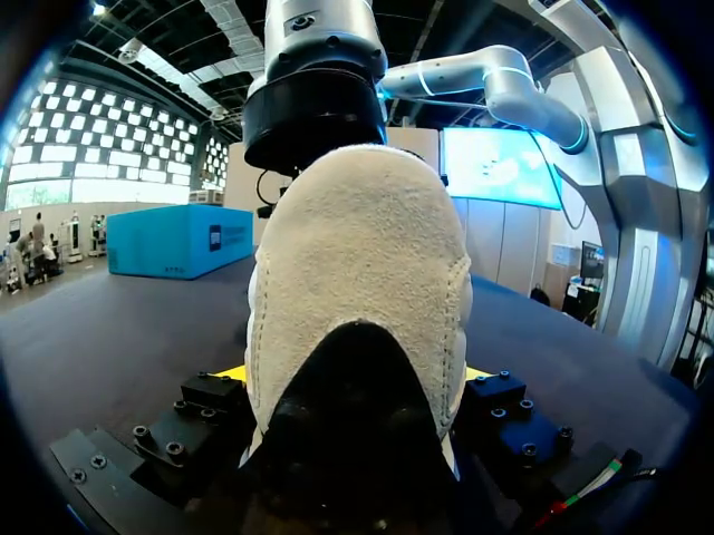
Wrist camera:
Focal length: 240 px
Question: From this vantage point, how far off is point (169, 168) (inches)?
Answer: about 151.8 inches

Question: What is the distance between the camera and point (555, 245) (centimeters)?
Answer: about 214.2 centimeters

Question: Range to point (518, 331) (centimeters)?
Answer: about 22.7 centimeters

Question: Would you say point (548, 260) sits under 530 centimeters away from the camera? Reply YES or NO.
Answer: YES

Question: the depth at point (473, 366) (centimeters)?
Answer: about 16.6 centimeters

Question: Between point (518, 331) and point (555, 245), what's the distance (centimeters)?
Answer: about 301.7 centimeters

